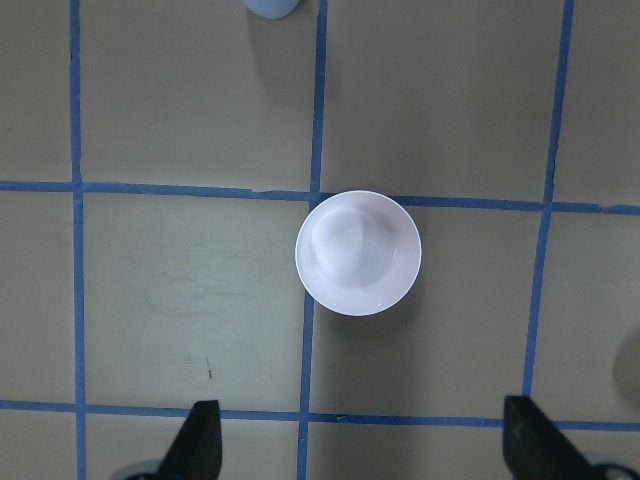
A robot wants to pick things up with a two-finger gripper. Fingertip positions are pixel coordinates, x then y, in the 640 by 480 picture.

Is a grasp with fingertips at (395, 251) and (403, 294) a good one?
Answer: No

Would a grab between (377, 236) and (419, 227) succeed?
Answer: Yes

